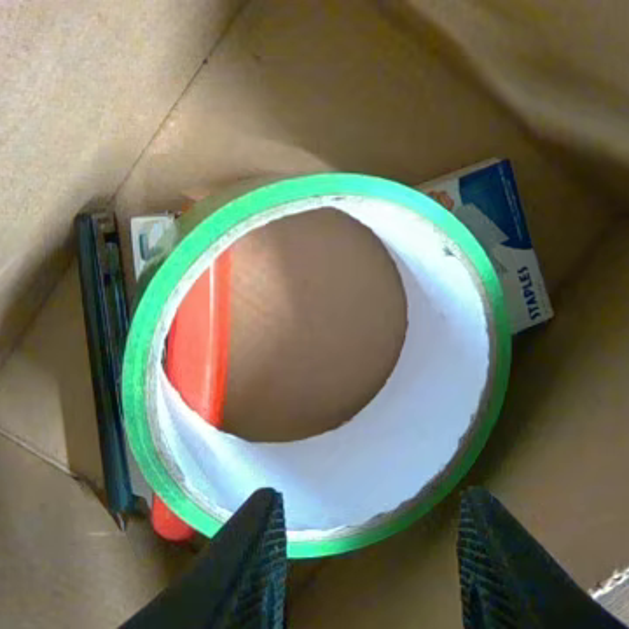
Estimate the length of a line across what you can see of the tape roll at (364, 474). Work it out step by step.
Actual span ≈ 8.6 cm
Edge pixels: (135, 314), (498, 411)
Span in the image = √((498 - 135)² + (411 - 314)²) = 376 px
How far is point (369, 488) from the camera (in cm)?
15.1
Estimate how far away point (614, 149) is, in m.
0.138
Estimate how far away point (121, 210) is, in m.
0.171
